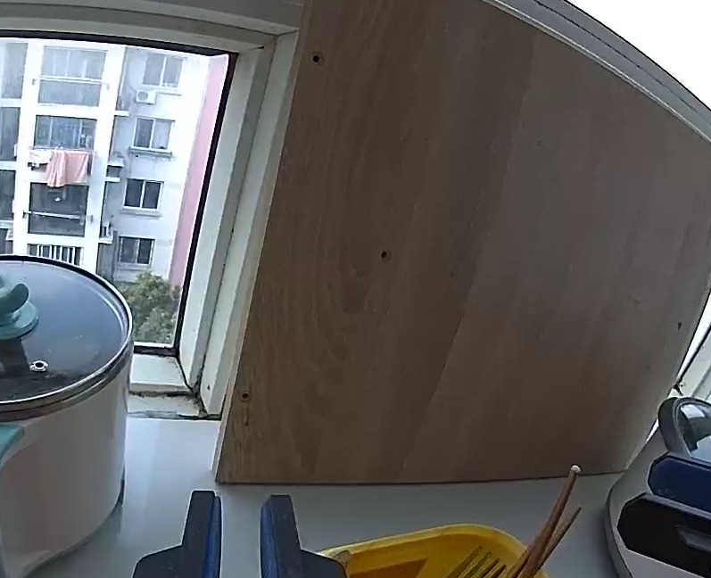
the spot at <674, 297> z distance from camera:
55.2 centimetres
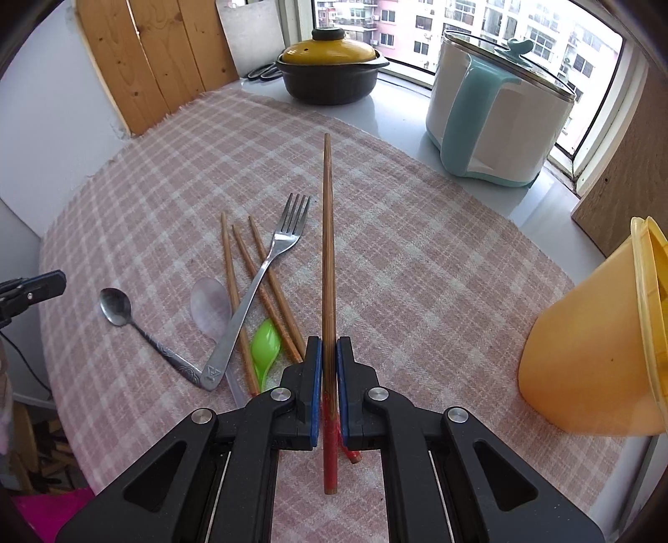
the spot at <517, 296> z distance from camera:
18.5 centimetres
